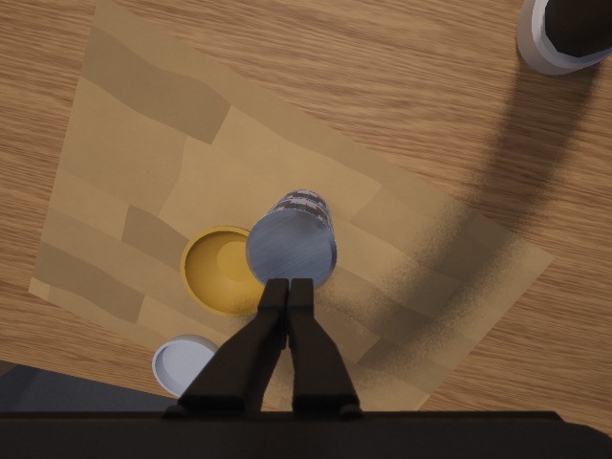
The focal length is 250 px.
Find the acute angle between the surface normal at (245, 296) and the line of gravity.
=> ~51 deg.
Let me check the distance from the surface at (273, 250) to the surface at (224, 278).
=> ~16.5 centimeters.
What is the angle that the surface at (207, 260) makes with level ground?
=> ~44 deg.
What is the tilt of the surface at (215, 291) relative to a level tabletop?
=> ~52 deg.
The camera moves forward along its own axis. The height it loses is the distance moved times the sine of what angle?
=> ~74 deg.
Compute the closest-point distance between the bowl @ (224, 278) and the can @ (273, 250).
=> ~0.8 centimeters.
